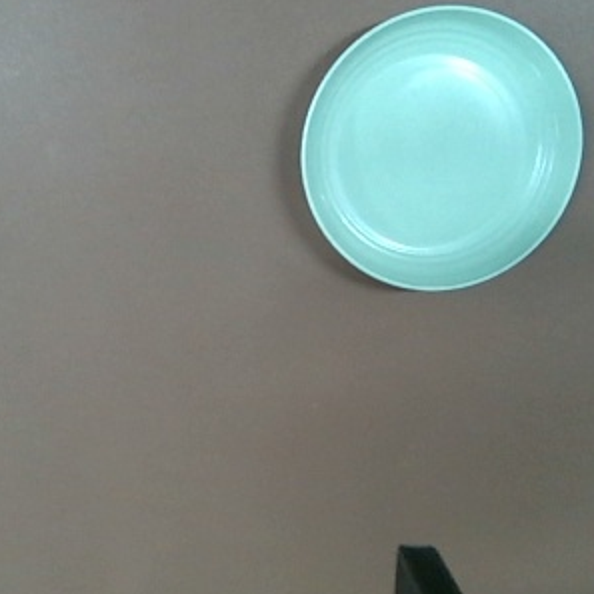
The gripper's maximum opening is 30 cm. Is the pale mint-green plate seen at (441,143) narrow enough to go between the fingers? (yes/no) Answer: Yes.
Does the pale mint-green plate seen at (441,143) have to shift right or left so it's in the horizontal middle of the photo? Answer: left
